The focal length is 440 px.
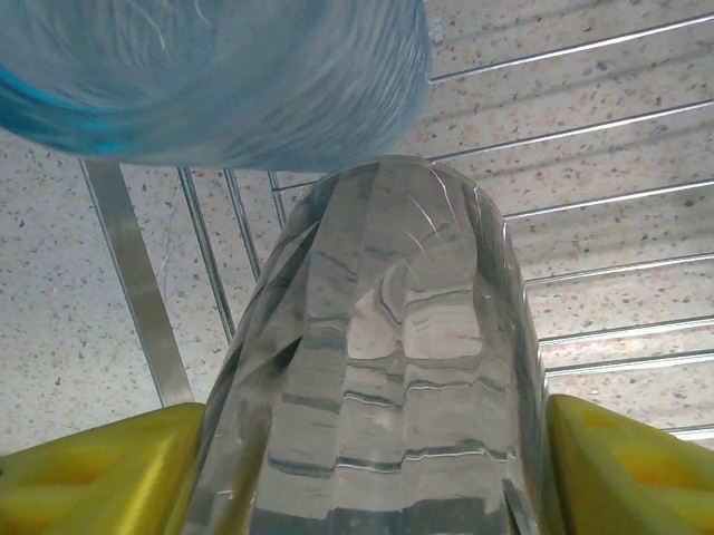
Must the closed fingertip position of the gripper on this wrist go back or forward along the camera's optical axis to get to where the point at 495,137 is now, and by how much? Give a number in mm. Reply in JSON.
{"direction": "forward", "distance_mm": 106}

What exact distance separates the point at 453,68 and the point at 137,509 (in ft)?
0.643

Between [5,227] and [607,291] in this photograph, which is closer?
[607,291]

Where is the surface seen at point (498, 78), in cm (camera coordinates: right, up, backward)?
(6.3, 8.4, -19.3)

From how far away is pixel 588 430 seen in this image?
0.075 m

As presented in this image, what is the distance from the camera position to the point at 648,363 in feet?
0.710

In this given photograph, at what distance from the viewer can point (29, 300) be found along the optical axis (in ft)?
0.831

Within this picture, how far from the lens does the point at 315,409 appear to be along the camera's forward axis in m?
0.070

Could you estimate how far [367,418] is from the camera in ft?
0.230

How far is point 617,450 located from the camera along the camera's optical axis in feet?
0.225

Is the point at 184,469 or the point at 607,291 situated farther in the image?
the point at 607,291

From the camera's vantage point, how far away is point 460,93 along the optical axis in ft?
0.644

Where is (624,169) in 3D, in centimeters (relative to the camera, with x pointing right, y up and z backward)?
(12.2, 4.4, -19.6)

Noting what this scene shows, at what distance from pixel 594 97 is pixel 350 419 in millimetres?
189

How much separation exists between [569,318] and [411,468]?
0.586 feet

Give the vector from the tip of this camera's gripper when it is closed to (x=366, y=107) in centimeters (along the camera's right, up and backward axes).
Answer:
(0.3, 10.8, -10.7)

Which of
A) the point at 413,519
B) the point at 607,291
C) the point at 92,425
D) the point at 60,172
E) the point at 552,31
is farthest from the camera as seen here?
the point at 92,425

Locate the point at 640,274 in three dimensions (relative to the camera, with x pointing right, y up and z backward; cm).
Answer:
(13.6, -0.4, -20.6)

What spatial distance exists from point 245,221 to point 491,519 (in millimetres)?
189

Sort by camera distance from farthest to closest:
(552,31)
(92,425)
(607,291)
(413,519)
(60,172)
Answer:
(92,425)
(60,172)
(607,291)
(552,31)
(413,519)

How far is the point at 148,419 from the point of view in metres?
0.081

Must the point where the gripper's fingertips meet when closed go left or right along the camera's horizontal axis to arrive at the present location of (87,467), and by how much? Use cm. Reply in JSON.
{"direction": "left", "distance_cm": 4.5}

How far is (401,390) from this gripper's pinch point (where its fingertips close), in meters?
0.024

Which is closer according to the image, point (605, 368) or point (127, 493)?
point (127, 493)

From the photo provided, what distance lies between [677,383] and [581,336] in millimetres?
55

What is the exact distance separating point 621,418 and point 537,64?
0.537ft

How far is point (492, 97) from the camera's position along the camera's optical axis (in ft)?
0.640
